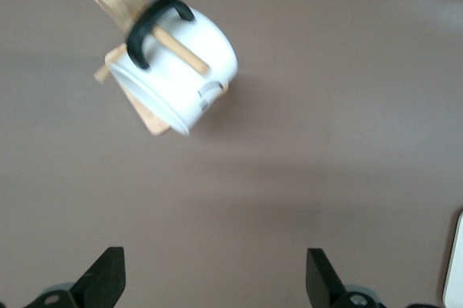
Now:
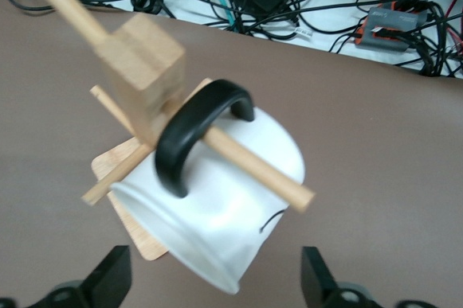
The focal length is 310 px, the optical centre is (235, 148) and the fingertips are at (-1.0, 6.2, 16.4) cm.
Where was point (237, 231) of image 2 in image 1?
[182, 93]
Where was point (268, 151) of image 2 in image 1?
[202, 43]
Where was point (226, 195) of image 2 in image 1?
[174, 70]
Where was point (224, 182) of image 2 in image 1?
[172, 62]
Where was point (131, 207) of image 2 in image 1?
[124, 82]
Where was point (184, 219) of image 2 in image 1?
[150, 85]
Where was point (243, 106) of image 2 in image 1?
[181, 11]
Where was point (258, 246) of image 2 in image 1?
[200, 105]
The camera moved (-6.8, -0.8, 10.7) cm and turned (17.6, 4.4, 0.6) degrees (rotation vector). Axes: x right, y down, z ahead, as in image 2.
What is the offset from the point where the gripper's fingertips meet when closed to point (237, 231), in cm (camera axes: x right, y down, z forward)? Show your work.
In image 1: (182, 93)
Lens distortion: small
With the camera's turn undone = (182, 93) rotated by (-17.6, -4.4, -0.6) degrees = (157, 190)
Disparity in x = 157 - 237 = -80 px
Pixels from centre = 157 - 235 = -78 px
Depth = (focal length * move right - pixels from centre * move ahead) / disparity = (310 * (-6.8) - (-78) * 10.7) / (-80) = (-2108 - (-834.6)) / (-80) = -1273.4 / (-80) = 15.9 cm
Right of the camera = (x - centre x) * depth / focal length = (237 - 235) * 15.9 / 310 = 0.1 cm
Down from the camera = (y - centre y) * depth / focal length = (231 - 148) * 15.9 / 310 = 4.3 cm
Offset = (right, down, depth) - fingertips = (0.1, 4.3, 15.9) - (-1.0, 6.2, 16.4) = (1.1, -1.9, -0.5) cm
Between the fingers? no
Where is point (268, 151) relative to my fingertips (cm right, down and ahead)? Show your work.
In image 1: (202, 43)
Lens distortion: small
With the camera's turn undone = (202, 43) rotated by (-17.6, -4.4, -0.6) degrees = (179, 142)
Disparity in x = 179 - 268 = -89 px
Pixels from centre = 179 - 235 = -56 px
Depth = (focal length * move right - pixels from centre * move ahead) / disparity = (310 * (-6.8) - (-56) * 10.7) / (-89) = (-2108 - (-599.2)) / (-89) = -1508.8 / (-89) = 17.0 cm
Right of the camera = (x - centre x) * depth / focal length = (268 - 235) * 17.0 / 310 = 1.8 cm
Down from the camera = (y - centre y) * depth / focal length = (151 - 148) * 17.0 / 310 = 0.2 cm
Offset = (right, down, depth) - fingertips = (1.8, 0.2, 17.0) - (-1.0, 6.2, 16.4) = (2.8, -6.0, 0.6) cm
Between the fingers? no
